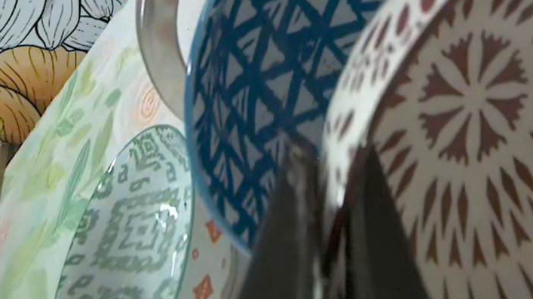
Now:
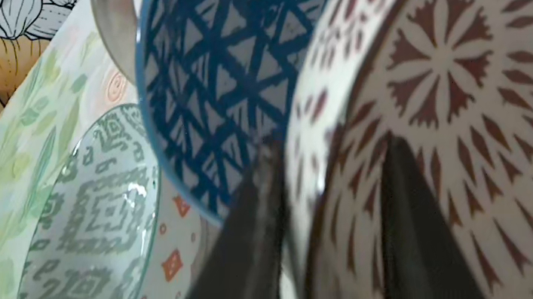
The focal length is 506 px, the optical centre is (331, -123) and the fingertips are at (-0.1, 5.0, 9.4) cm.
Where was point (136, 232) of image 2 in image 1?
[167, 253]
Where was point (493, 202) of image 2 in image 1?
[519, 246]
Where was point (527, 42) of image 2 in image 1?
out of view
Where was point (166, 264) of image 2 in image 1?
[197, 289]
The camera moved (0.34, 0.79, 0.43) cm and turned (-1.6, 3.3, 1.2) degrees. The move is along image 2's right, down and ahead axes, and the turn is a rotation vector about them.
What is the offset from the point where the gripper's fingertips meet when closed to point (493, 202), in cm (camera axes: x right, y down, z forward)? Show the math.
Match in image 1: (519, 246)
Lens distortion: small, but non-square pixels can throw off triangulation
Depth by eye ≈ 12.4 cm
Right of the camera ≈ 4.0 cm
Down from the camera ≈ 7.4 cm
Offset = (right, down, depth) - fingertips = (4.0, 7.4, 12.4) - (-0.1, 5.0, 9.4) = (4.1, 2.4, 3.0) cm
Would the fingertips close on that exact spot? no
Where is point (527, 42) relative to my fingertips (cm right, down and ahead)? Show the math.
Match in image 1: out of view, so can't triangulate
Depth by eye ≈ 13.0 cm
Right of the camera ≈ 5.0 cm
Down from the camera ≈ 4.0 cm
Offset = (right, down, depth) - fingertips = (5.0, 4.0, 13.0) - (-0.1, 5.0, 9.4) = (5.1, -1.0, 3.6) cm
Would the fingertips close on that exact spot? no
